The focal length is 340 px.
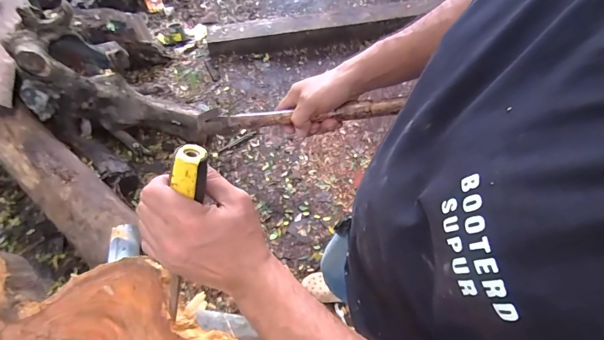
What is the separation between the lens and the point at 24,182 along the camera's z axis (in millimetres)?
1317

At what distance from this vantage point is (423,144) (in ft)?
0.97

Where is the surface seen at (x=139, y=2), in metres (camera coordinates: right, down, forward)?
(-1.134, -1.175, 2.405)

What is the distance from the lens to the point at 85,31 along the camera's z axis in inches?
71.69

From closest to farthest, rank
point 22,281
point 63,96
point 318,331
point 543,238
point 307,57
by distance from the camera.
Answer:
point 543,238 → point 318,331 → point 22,281 → point 63,96 → point 307,57

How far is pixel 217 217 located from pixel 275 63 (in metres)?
1.97

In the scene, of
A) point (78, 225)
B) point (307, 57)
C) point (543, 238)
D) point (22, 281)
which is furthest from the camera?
point (307, 57)

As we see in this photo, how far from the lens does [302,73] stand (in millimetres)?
2142

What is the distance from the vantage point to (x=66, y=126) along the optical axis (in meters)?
1.53

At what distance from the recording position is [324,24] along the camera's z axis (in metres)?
2.20

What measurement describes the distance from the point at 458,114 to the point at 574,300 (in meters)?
0.14

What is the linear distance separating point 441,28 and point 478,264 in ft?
1.15

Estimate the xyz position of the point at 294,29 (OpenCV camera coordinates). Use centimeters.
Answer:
(-5.0, -87.6, 214.5)

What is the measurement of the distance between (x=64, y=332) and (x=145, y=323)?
0.10 meters

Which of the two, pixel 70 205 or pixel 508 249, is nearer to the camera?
pixel 508 249

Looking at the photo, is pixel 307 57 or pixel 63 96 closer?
pixel 63 96

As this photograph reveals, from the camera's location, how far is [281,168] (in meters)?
1.71

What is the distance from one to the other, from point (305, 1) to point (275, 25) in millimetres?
499

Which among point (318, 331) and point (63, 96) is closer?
point (318, 331)

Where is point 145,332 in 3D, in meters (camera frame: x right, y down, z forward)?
(-0.194, 0.201, 0.425)

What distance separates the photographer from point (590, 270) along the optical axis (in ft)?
0.52

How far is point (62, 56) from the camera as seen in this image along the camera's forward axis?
1.44 metres

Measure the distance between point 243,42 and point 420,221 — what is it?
2.04m
